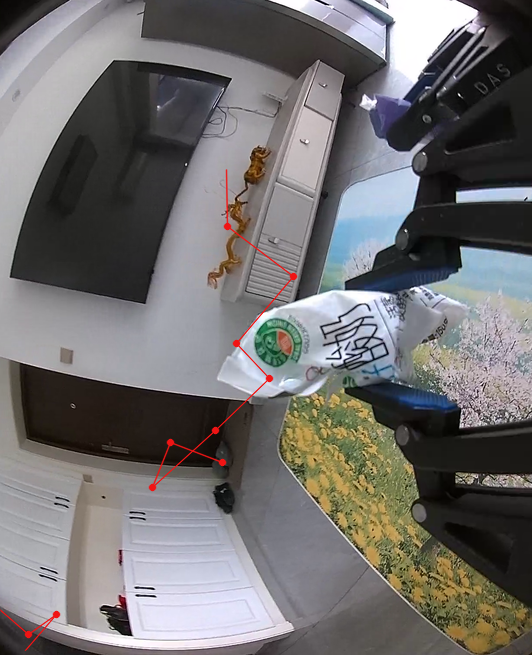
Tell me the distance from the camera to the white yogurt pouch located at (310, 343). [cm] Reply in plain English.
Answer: Estimated at 9.0cm.
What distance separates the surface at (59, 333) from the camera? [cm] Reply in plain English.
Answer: Looks like 116.5cm.
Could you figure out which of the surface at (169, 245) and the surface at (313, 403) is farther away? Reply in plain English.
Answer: The more distant is the surface at (169, 245).
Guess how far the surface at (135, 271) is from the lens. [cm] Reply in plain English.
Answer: I'd estimate 121.6cm.
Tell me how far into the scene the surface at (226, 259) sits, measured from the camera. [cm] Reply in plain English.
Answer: Looks like 142.4cm.
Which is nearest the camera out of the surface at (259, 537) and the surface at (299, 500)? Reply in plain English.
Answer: The surface at (299, 500) is closest.
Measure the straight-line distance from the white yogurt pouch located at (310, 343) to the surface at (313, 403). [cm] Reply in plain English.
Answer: Around 39.2cm.
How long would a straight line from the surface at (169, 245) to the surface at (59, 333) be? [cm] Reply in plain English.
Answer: About 80.5cm apart.
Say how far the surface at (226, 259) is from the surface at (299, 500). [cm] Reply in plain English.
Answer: Close to 134.4cm.
